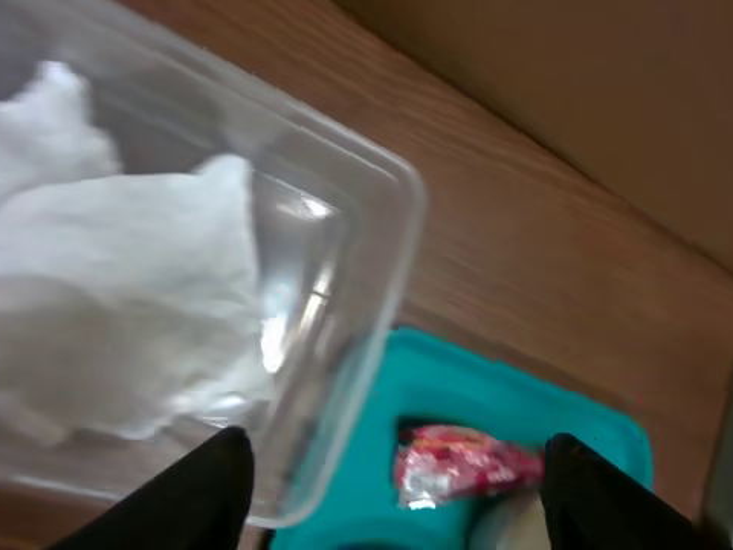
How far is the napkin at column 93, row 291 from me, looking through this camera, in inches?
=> Close to 10.5 inches.
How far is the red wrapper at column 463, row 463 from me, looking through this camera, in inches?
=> Close to 14.4 inches.
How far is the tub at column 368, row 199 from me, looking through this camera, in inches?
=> Close to 11.5 inches.
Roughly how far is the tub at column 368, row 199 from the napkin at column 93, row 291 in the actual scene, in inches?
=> Approximately 6.3 inches.
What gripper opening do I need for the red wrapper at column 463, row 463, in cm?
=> I'd put it at 5.2 centimetres.
